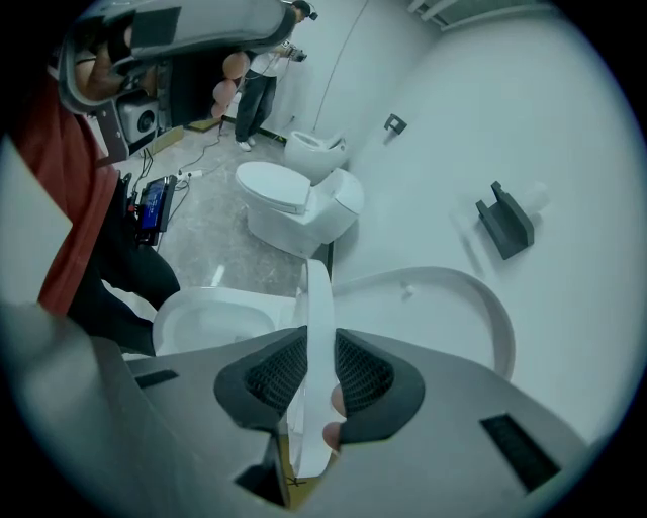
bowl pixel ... (x=211, y=319)
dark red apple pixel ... not in this picture
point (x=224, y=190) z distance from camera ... 103.7 cm
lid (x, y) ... (x=454, y=313)
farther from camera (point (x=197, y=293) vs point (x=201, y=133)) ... point (x=201, y=133)
